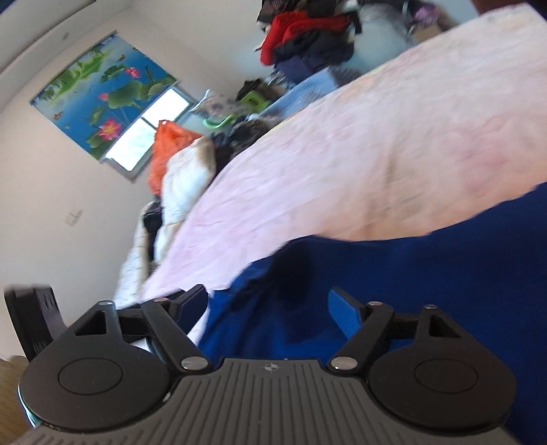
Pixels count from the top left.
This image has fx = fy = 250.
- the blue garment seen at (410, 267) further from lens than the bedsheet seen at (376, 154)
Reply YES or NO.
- NO.
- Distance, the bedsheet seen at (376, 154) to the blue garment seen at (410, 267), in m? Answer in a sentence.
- In the real scene, the bedsheet seen at (376, 154) and the blue garment seen at (410, 267) are separated by 0.171 m, point to point.
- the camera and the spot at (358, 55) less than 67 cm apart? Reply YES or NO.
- NO.
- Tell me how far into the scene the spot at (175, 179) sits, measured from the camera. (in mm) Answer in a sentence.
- Measured from the camera, the spot at (175, 179) is 930 mm away.
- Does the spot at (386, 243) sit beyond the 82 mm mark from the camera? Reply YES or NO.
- YES.
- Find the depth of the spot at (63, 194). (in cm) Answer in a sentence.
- In camera coordinates, the spot at (63, 194) has a depth of 168.3 cm.
